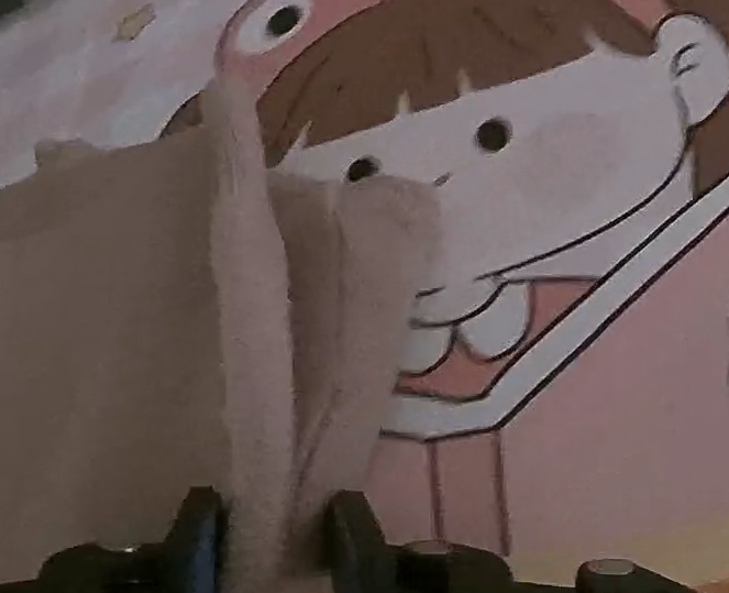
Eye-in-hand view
Q1. What's the distance to the surface at (728,125) from the camera position? Tell me briefly.
A1. Approximately 0.178 m.

Q2. Determine whether the surface at (562,41) is positioned at a distance of less than 0.4 m from the camera.
A2. Yes.

Q3. How far away does the surface at (687,295) sit from the point where this was shot? Answer in a sentence.
A3. That's 0.164 m.

Q4. Work out how far the surface at (164,80) is from the camera's viewpoint. Tell me briefly.
A4. About 0.282 m.

Q5. Is the surface at (496,9) at a shallower depth than the surface at (585,300)?
A5. No.

Q6. Distance between the surface at (496,9) and the surface at (562,41) please
Tell me briefly.
A6. Estimated: 0.027 m.

Q7. Measure the straight-line distance from the surface at (687,295) to the surface at (296,465). Tell me briefly.
A7. Looks like 0.088 m.

